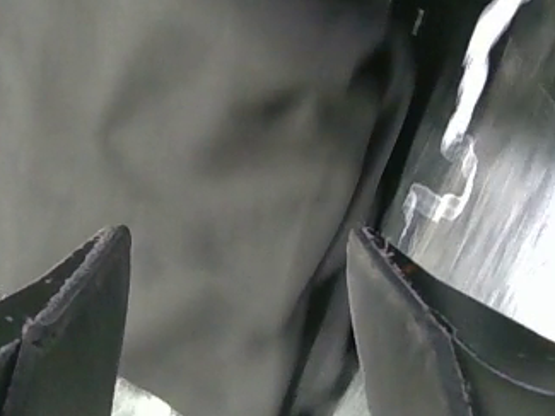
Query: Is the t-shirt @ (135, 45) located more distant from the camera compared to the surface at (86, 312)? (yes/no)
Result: yes
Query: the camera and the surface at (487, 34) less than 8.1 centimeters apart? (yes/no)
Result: no
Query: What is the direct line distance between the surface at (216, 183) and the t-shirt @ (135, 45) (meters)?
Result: 0.054 meters
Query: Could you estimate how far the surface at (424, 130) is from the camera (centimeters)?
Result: 19.3 centimeters
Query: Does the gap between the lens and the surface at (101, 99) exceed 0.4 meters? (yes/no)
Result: no
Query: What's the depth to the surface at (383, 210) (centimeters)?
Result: 21.0 centimeters
